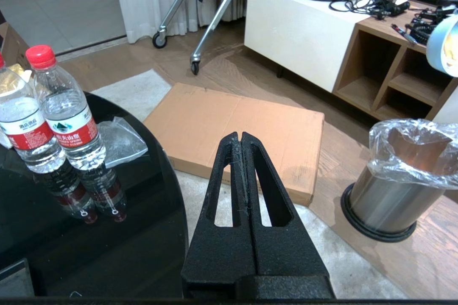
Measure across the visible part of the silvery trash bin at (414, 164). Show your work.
Physical size ≈ 36.7 cm
Edge pixels: (404, 238), (421, 119)
Size in the image = sqrt((421 - 404)^2 + (238 - 119)^2) = 120 px
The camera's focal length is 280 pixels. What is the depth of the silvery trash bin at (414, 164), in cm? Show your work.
Distance = focal length * physical size / size in the image = 280 * 36.7 / 120 = 85.6 cm
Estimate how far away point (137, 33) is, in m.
1.915
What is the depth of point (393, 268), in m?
0.818
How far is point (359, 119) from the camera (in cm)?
131.6
